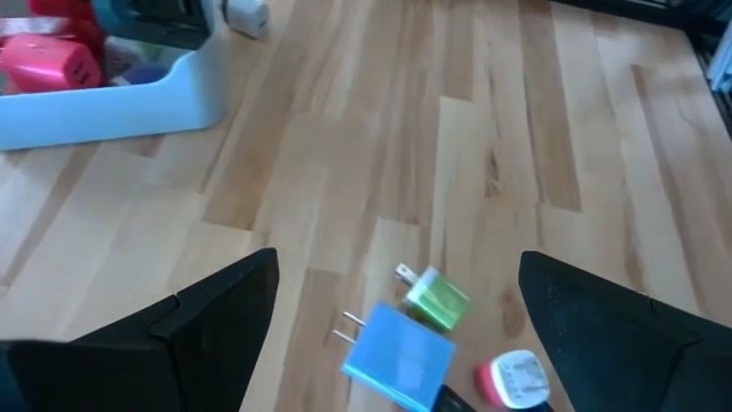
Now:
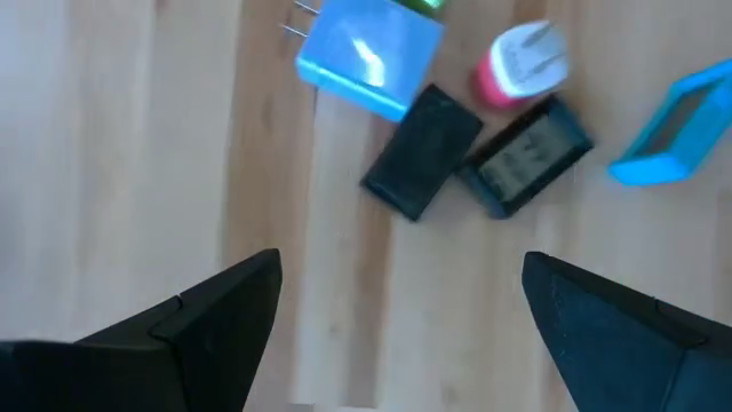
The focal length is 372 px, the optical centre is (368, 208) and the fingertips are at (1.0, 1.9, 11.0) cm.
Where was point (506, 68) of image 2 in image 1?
[503, 383]
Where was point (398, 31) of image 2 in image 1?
[422, 348]
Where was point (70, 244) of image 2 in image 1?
out of view
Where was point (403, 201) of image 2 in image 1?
out of view
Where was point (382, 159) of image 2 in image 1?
out of view
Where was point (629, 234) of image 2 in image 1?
out of view
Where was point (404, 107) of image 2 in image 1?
[426, 408]
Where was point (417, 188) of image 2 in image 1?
out of view
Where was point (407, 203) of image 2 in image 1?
out of view
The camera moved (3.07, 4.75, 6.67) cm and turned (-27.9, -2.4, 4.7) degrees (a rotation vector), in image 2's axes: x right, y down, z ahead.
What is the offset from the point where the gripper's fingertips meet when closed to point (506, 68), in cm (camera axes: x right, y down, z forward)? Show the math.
Same point in image 1: (503, 383)
Lens distortion: small
Corrected for the turn = (503, 383) rotated by (27.9, 2.4, -4.7) degrees = (514, 181)
Shift in y = 181 - 68 = 113 px
Pixels from centre = 181 - 208 = -27 px
Depth = (focal length × move down - pixels from centre × move ahead) / shift = (372 × 4.75 - (-27) × 6.67) / 113 = (1767 - (-180.09)) / 113 = 1947.09 / 113 = 17.2 cm
Right of the camera = (x - centre x) × depth / focal length = (506 - 368) × 17.2 / 372 = 6.4 cm
Down from the camera = (y - centre y) × depth / focal length = (68 - 208) × 17.2 / 372 = -6.5 cm
Offset = (right, down, depth) - fingertips = (6.4, -6.5, 17.2) - (1.0, 1.9, 11.0) = (5.4, -8.4, 6.2) cm
Between the fingers? no
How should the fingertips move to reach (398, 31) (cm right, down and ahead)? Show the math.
Same point in image 1: (422, 348)
Lens distortion: small
Corrected for the turn = (422, 348) rotated by (27.9, 2.4, -4.7) degrees = (438, 156)
Shift in y = 156 - 31 = 125 px
Pixels from centre = 156 - 208 = -52 px
Depth = (focal length × move down - pixels from centre × move ahead) / shift = (372 × 4.75 - (-52) × 6.67) / 125 = (1767 - (-346.84)) / 125 = 2113.84 / 125 = 16.9 cm
Right of the camera = (x - centre x) × depth / focal length = (398 - 368) × 16.9 / 372 = 1.4 cm
Down from the camera = (y - centre y) × depth / focal length = (31 - 208) × 16.9 / 372 = -8.0 cm
Offset = (right, down, depth) - fingertips = (1.4, -8.0, 16.9) - (1.0, 1.9, 11.0) = (0.4, -9.9, 5.9) cm
Between the fingers? no
